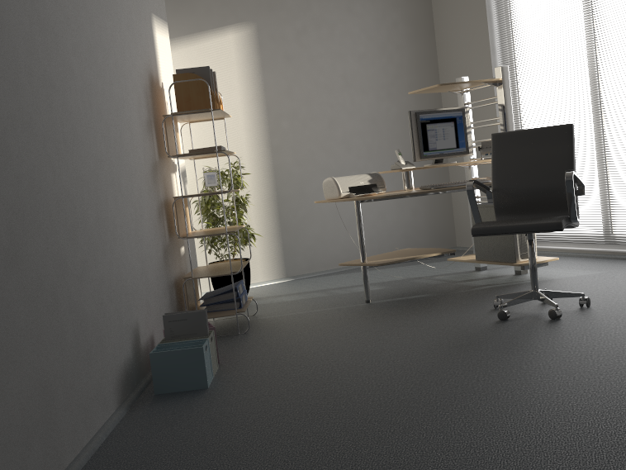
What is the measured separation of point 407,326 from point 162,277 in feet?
4.70

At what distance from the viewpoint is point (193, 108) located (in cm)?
458

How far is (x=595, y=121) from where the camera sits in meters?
5.91

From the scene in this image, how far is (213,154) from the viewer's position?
4.67 m

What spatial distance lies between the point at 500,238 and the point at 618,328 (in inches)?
69.6

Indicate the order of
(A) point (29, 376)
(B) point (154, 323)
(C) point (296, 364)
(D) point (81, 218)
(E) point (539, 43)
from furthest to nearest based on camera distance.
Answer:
1. (E) point (539, 43)
2. (B) point (154, 323)
3. (C) point (296, 364)
4. (D) point (81, 218)
5. (A) point (29, 376)

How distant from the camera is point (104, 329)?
3062mm

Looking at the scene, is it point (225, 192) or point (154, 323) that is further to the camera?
point (225, 192)

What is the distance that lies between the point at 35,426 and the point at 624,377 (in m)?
2.12

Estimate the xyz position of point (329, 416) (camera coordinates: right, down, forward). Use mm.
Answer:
(64, 684, 2771)

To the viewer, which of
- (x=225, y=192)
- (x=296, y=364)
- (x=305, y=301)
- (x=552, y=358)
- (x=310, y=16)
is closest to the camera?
(x=552, y=358)

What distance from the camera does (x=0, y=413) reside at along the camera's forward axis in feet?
6.73

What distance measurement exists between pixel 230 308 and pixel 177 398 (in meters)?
1.40

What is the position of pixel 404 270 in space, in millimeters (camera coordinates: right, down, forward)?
(805, 312, 6442)

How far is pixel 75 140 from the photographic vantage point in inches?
116

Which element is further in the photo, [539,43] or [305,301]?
[539,43]

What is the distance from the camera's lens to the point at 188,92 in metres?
4.57

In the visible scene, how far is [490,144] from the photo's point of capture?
5.46 meters

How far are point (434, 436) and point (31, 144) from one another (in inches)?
65.8

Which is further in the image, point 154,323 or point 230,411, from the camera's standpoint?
point 154,323

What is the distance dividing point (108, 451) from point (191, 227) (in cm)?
281

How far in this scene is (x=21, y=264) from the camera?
2.30 meters

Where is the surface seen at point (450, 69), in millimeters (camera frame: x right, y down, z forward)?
(1367, -1642, 7221)
